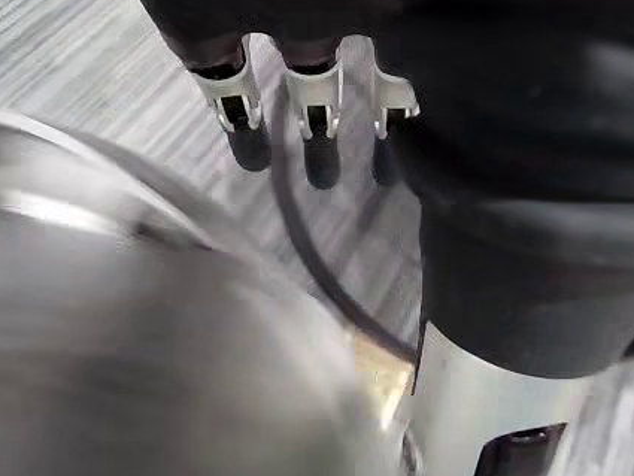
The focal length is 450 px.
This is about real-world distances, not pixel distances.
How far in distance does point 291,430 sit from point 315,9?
0.128 metres

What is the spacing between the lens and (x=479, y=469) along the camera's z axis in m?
0.078

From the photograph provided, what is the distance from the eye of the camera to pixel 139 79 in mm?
666

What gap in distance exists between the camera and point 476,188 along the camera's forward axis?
2.37 inches

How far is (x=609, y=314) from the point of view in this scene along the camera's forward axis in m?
0.061

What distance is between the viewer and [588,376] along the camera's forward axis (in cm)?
6.8

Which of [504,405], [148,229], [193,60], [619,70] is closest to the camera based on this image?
[619,70]

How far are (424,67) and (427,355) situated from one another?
48 mm

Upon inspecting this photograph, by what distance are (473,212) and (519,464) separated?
50 millimetres

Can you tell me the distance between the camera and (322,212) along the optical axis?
669mm

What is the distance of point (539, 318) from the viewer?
0.207 feet

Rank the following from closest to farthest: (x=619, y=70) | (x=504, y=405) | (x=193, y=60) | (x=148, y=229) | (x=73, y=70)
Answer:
(x=619, y=70)
(x=504, y=405)
(x=193, y=60)
(x=148, y=229)
(x=73, y=70)

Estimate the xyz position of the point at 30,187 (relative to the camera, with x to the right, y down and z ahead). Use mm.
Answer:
(-128, -21, 227)

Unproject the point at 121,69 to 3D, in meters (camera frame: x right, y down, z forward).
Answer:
(-0.253, -0.218, 0.665)

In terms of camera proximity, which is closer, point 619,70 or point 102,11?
point 619,70

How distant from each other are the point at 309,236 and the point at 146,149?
0.771 ft

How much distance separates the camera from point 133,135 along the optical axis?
2.090 ft

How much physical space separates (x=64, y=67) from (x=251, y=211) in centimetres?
28.8

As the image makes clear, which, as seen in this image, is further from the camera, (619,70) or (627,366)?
(627,366)

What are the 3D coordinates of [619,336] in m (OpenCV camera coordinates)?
(0.047, 0.015, 0.065)

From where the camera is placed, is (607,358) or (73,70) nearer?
(607,358)

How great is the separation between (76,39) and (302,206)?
1.170ft

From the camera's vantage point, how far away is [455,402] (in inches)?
2.98
